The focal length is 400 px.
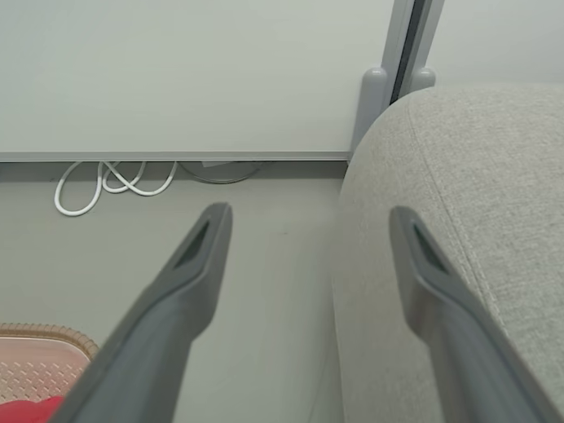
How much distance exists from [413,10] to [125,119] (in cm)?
46.3

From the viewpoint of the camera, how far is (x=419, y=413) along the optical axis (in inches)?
7.87

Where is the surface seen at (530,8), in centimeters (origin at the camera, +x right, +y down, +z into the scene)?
(35.9, -29.5, 53.0)

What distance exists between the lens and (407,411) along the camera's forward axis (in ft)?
0.692

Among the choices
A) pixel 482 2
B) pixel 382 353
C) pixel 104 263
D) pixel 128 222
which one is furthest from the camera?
pixel 128 222

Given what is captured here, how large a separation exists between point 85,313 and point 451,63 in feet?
2.099

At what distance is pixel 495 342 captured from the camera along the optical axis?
0.214 feet

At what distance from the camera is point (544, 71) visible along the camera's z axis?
601 millimetres

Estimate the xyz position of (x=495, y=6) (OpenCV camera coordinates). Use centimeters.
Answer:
(30.3, -29.4, 52.8)

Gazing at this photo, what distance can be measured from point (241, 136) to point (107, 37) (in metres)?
0.236

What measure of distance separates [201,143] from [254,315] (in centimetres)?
29.8

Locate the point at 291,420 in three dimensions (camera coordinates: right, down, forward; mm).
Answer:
(11, 239, 463)

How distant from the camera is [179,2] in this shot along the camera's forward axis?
0.515m

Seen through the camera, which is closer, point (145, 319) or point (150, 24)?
point (145, 319)

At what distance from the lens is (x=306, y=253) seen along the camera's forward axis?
63.8 cm

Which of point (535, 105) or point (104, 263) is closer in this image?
point (535, 105)

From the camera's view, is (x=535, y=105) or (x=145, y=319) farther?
(x=535, y=105)

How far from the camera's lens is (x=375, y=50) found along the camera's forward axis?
0.572 m

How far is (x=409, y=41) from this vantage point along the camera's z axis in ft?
1.880

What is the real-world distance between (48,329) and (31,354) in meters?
0.035

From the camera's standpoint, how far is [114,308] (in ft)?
1.838

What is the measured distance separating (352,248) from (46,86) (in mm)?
515

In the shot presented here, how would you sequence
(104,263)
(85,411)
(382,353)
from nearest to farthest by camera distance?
(85,411)
(382,353)
(104,263)
